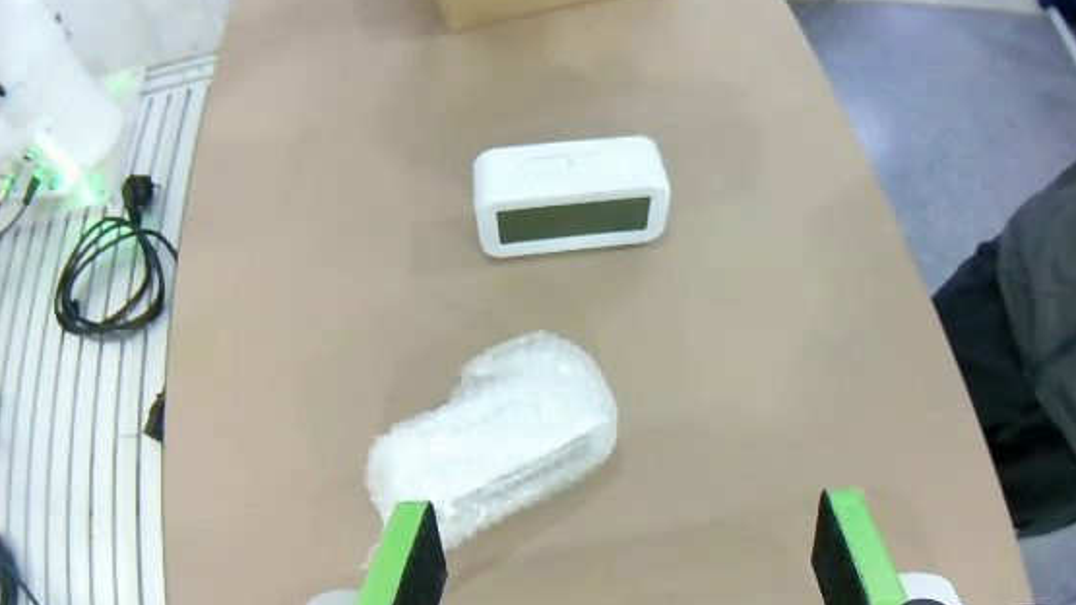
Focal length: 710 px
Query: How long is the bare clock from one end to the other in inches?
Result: 5
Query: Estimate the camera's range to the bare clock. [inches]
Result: 19
